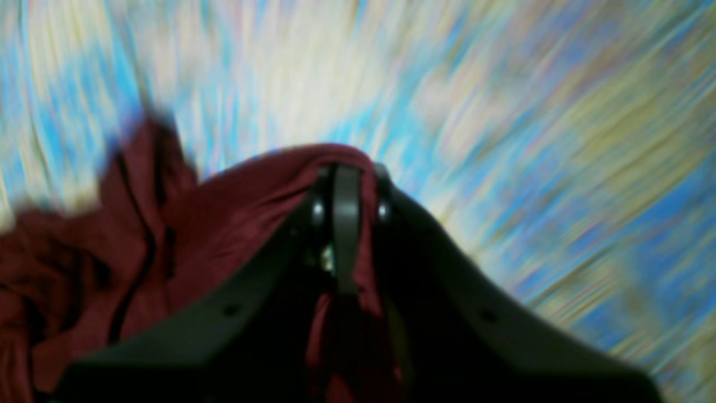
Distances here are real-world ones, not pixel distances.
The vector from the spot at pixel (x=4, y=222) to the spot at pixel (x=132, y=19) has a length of 19.5cm.
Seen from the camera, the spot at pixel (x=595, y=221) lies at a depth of 21.8cm.
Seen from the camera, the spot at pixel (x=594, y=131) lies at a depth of 22.7cm.
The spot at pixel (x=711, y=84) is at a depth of 22.6cm.
